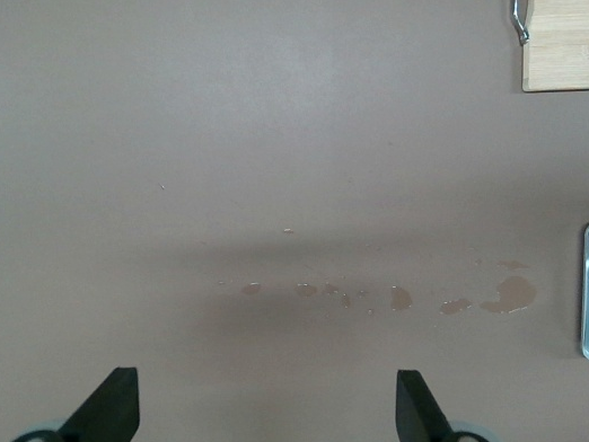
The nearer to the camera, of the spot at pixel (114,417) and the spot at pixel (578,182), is the spot at pixel (114,417).
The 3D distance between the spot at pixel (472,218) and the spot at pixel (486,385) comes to 25.2 cm.
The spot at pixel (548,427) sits 65.4 cm from the camera.
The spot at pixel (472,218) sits 59.8 cm from the camera.
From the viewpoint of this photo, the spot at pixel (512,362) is 63.5 cm away.
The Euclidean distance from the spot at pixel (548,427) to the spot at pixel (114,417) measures 72.6 cm.
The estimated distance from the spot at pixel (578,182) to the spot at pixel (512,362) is 27.3 cm.
